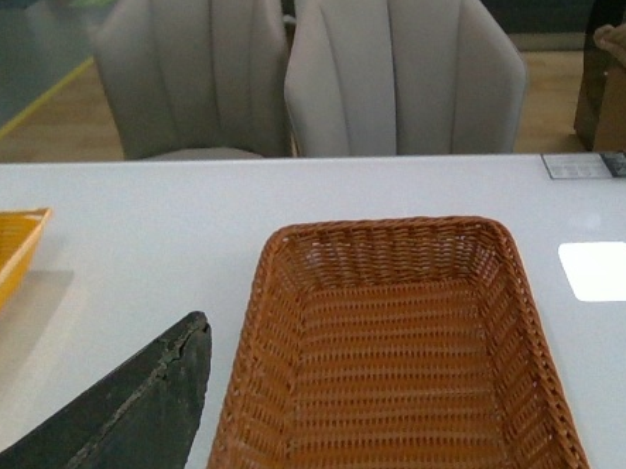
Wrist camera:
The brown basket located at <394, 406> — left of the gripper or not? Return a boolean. true
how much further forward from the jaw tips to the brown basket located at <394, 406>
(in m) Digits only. 0.241
